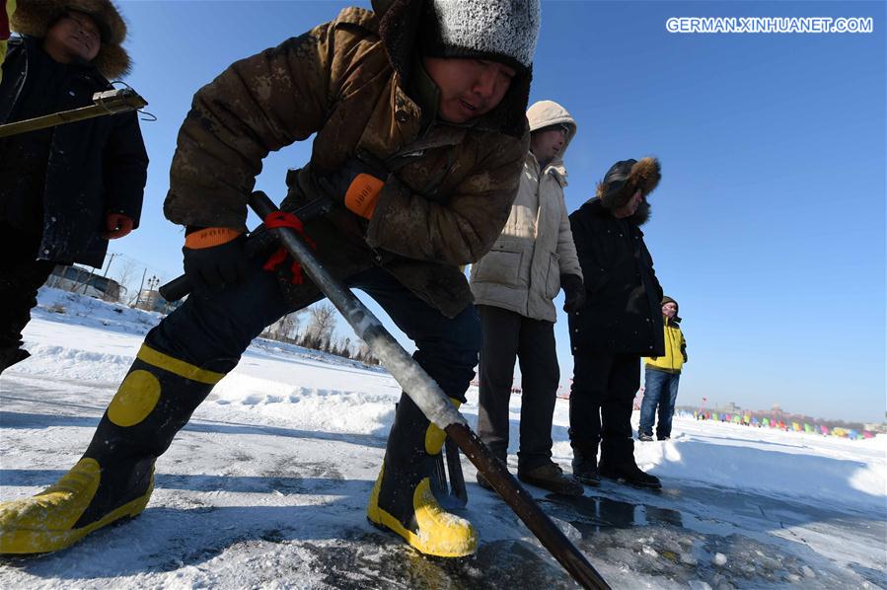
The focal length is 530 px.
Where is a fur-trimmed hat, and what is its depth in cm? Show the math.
Location: (629, 184)
Opposite edges: (604, 205), (658, 162)
Size in the image = √((658 - 604)² + (205 - 162)²) = 69 px
Actual size ≈ 32.6 cm
Depth = focal length × actual size / size in the image = 530 × 32.6 / 69 = 250.4 cm
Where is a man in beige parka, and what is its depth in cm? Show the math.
Location: (530, 302)
Opposite edges: (518, 477), (545, 101)
Size in the image = √((545 - 518)² + (477 - 101)²) = 377 px
Actual size ≈ 144.0 cm
Depth = focal length × actual size / size in the image = 530 × 144.0 / 377 = 202.4 cm
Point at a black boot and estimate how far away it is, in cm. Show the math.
Location: (413, 489)
Opposite edges: (402, 397), (435, 554)
Size in the image = √((435 - 402)² + (554 - 397)²) = 160 px
Actual size ≈ 35.6 cm
Depth = focal length × actual size / size in the image = 530 × 35.6 / 160 = 117.9 cm
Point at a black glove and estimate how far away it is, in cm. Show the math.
Location: (214, 258)
Opposite edges: (183, 248), (248, 268)
Size in the image = √((248 - 183)² + (268 - 248)²) = 68 px
Actual size ≈ 13.8 cm
Depth = focal length × actual size / size in the image = 530 × 13.8 / 68 = 107.6 cm
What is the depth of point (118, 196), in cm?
158.8
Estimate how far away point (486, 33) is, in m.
1.07
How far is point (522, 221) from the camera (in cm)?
208.0
